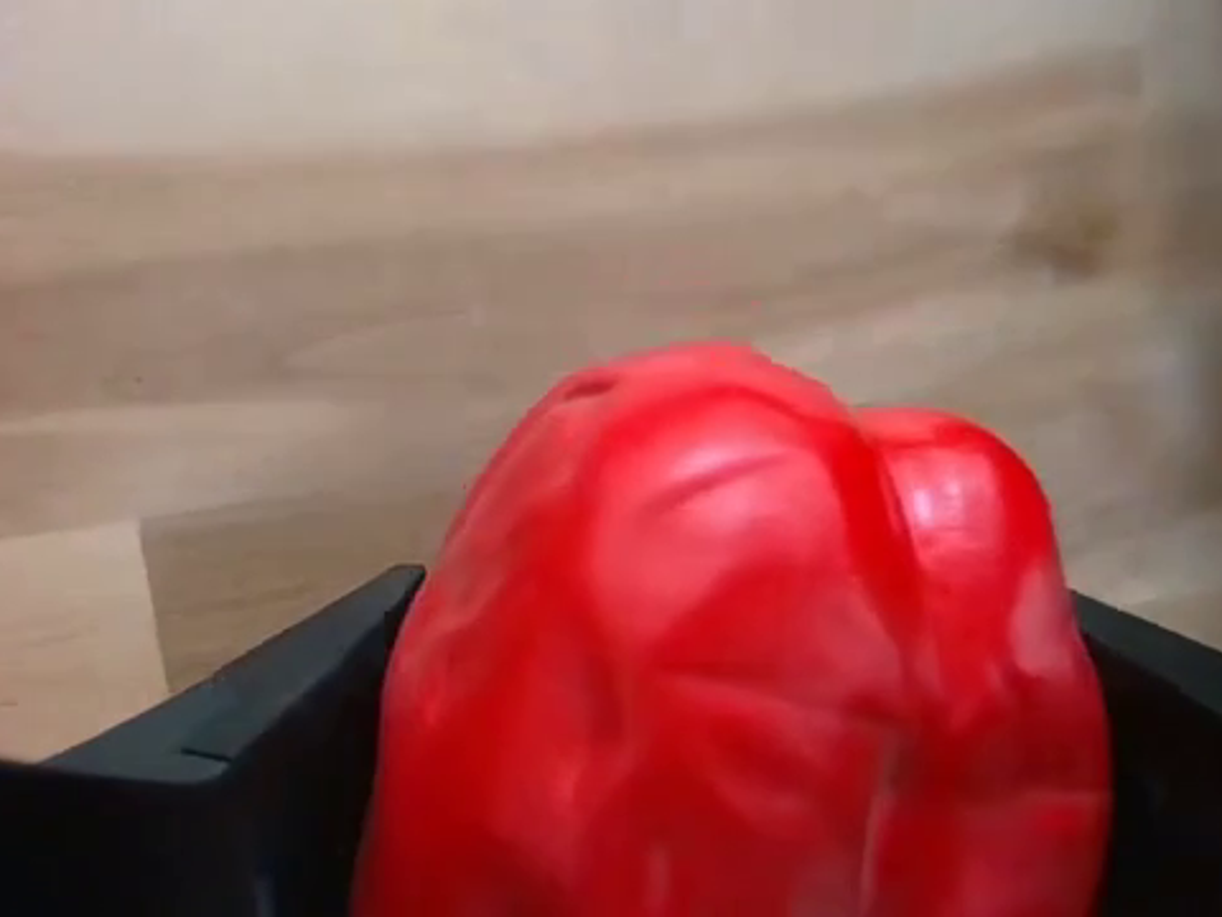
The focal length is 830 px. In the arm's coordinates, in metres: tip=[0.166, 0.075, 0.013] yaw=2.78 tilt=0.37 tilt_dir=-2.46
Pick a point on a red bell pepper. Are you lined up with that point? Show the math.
Red bell pepper: at (744, 648)
Spot straight below the gripper: (723, 603)
Gap right in the image: about -0.012 m, after correcting for the viewing angle (in raw pixels, the point is right of the landing spot)
Gap up in the image: about 0.006 m, after correcting for the viewing angle (in raw pixels, the point is below the landing spot)
Image right, in the arm's axes = (cos(yaw), sin(yaw)) = (cos(2.78), sin(2.78)) = (-0.935, 0.354)
Image up, in the arm's axes = (-sin(yaw), cos(yaw)) = (-0.354, -0.935)
Move = gap right * image right + gap up * image up = -0.012 * (-0.935, 0.354) + 0.006 * (-0.354, -0.935) = (0.009, -0.010) m
Goal = tip + move = (0.166, 0.075) + (0.009, -0.010) = (0.175, 0.065) m
Distance to move = sqrt(0.009^2 + (-0.010)^2) = 0.013 m
Lined up (within 0.02 m)? 0.013 < 0.02, so yes
